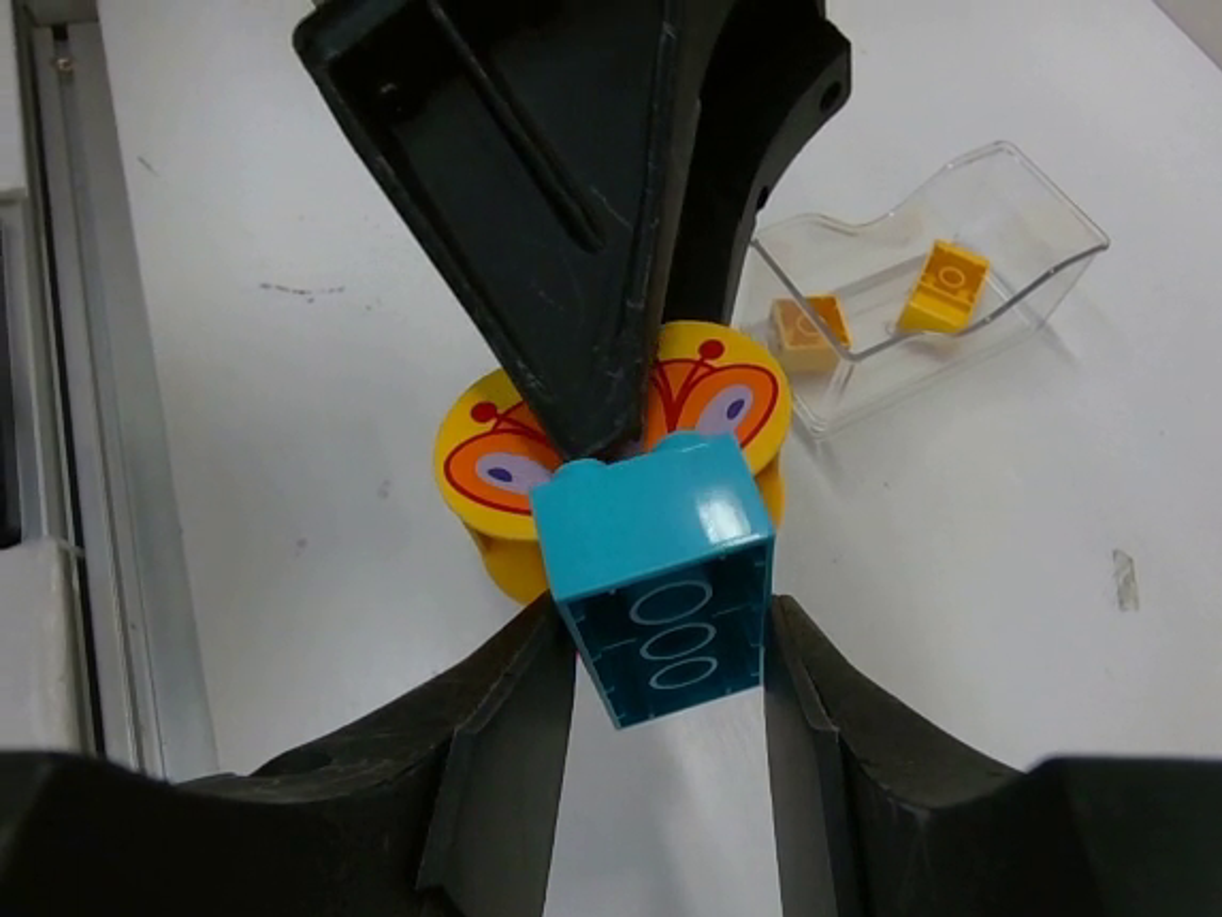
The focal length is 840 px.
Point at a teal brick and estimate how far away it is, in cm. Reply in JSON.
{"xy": [651, 587], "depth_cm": 12.2}
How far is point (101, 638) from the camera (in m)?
0.323
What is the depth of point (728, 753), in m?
0.328
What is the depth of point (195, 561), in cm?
34.2
